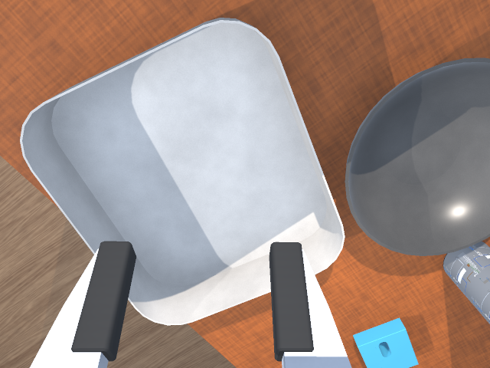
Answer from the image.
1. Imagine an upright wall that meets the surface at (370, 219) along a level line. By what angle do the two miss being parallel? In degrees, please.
31°
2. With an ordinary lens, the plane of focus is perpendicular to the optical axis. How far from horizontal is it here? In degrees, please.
25°
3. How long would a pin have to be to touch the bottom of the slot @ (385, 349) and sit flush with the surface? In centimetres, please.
1.7 centimeters
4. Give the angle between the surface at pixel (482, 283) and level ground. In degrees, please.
90°
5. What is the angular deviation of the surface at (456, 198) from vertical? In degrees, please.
51°
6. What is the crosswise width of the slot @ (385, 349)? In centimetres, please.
1.1 centimeters
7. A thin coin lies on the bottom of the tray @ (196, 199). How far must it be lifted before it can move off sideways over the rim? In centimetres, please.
5.6 centimeters
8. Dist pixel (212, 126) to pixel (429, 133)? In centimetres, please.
20.6 centimeters
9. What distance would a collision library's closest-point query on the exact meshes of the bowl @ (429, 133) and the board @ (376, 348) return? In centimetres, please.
13.3 centimeters
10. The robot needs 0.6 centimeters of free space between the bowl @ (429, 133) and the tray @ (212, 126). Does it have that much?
yes
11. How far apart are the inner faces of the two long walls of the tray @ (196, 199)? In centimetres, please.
20.5 centimeters
